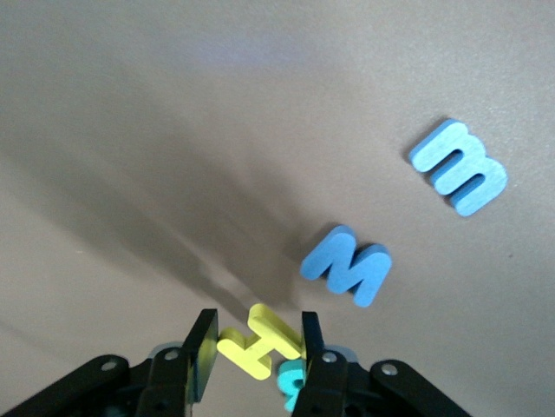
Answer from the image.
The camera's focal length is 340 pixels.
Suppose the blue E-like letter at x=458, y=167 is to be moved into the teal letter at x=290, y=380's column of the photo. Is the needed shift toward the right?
No.
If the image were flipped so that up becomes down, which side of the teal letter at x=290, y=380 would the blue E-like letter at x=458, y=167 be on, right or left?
Right.
